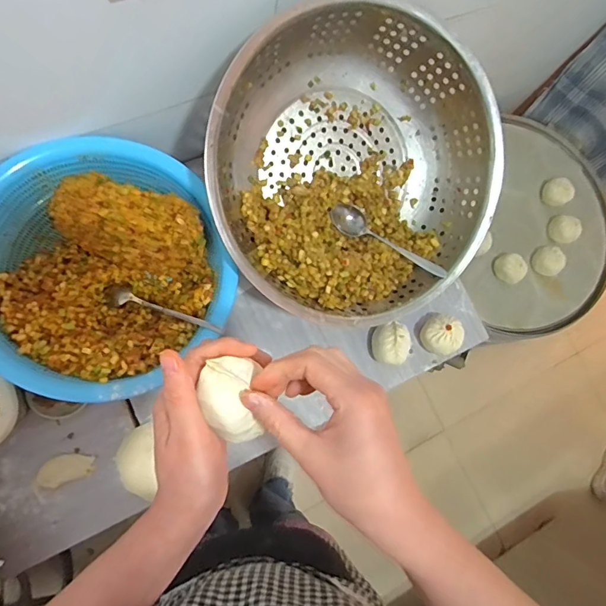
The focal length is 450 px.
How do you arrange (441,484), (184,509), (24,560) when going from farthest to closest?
(441,484), (24,560), (184,509)

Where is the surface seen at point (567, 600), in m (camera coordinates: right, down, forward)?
(0.660, 0.742, 1.125)

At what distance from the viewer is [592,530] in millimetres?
1346

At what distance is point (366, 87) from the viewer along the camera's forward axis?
2.151 ft

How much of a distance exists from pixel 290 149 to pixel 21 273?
395 millimetres

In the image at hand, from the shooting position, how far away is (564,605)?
1112mm

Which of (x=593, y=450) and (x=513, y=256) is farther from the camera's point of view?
(x=593, y=450)

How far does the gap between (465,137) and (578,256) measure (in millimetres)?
646

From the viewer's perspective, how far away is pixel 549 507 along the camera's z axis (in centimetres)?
149.1

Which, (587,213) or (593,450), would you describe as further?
(593,450)

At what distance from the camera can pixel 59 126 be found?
587 mm

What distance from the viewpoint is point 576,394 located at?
159.3cm

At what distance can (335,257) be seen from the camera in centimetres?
62.3

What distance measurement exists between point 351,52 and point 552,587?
1368 millimetres

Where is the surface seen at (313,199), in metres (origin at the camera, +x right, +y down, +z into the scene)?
(0.015, -0.150, 0.653)

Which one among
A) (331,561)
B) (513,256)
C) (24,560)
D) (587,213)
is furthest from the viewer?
(587,213)

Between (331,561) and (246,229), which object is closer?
(331,561)

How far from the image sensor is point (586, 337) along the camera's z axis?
1.754 meters

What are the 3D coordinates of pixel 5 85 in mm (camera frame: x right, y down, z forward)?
(-342, -250, 520)

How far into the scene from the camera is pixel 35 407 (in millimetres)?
624

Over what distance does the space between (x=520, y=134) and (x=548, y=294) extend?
41.4 cm

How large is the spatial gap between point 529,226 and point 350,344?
0.672 m

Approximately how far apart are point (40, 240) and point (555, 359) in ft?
5.620
